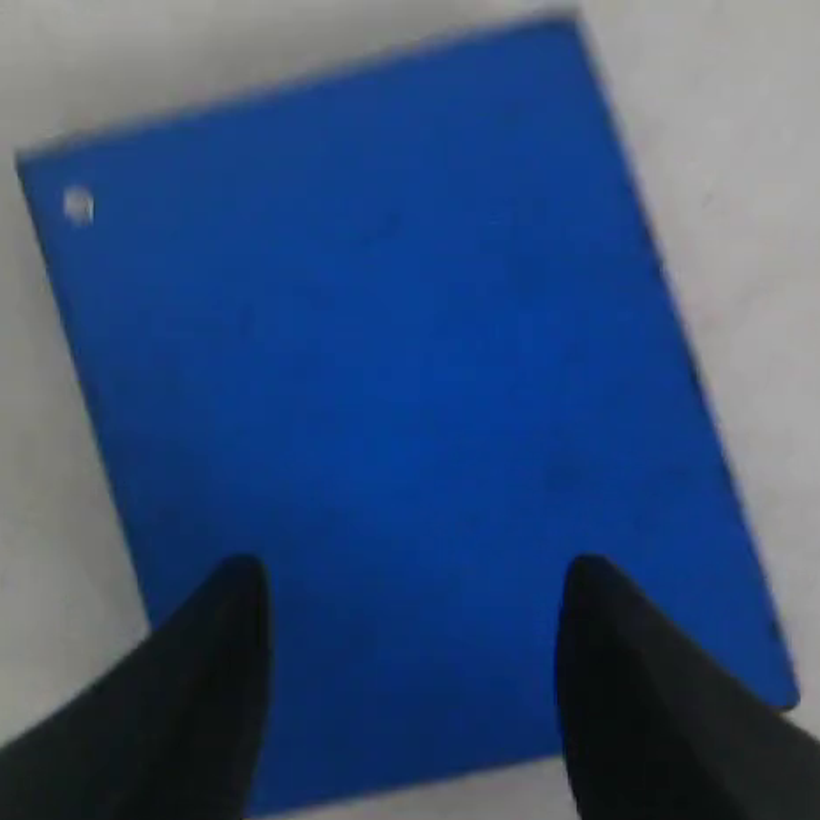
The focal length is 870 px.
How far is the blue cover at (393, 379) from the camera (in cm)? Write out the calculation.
Actual size ≈ 16.4 cm
Edges: (308, 84), (505, 763)
Size in the image = √((505 − 308)² + (763 − 84)²) = 707 px
Depth = focal length × actual size ÷ size in the image = 870 × 16.4 ÷ 707 = 20.2 cm
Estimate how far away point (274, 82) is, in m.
0.23
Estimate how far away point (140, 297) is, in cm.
20.6
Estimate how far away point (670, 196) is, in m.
0.22
